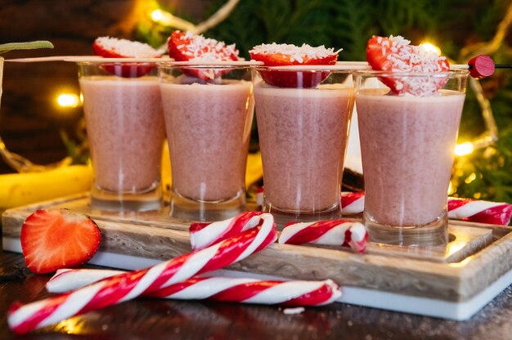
(1) Determine the physical width of the shot glass at <407, 152>.
Options: 0.040 metres | 0.078 metres | 0.150 metres
Solution: 0.040 metres
(2) The glass rim at <411, 73> — how long is it?
Options: 0.073 metres | 0.106 metres | 0.050 metres
Solution: 0.050 metres
(3) How long is the shot glass at <407, 152>, as best you can tell?
Options: 0.044 metres | 0.075 metres
Solution: 0.075 metres
(4) What is the longest measurement of the red and white striped candy cane at <218, 288>?
Options: 0.189 metres | 0.080 metres | 0.123 metres
Solution: 0.123 metres
